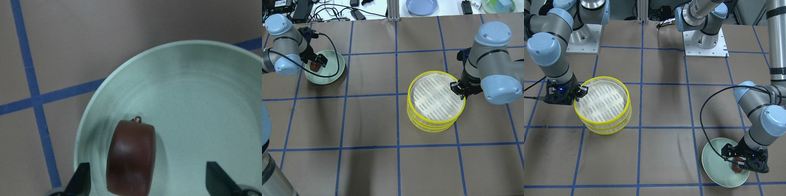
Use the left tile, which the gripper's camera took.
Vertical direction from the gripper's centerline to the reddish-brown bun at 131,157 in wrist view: Up.
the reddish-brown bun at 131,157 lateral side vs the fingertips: Left.
